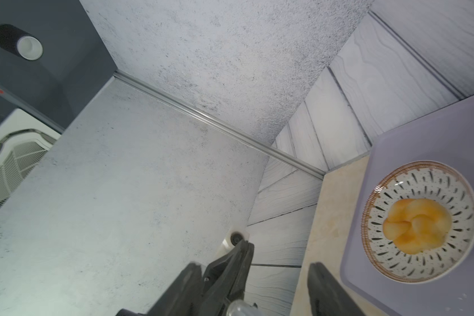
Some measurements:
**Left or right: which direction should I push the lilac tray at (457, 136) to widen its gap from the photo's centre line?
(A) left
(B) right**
B

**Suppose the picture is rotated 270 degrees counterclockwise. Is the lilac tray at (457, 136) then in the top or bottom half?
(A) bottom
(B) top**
A

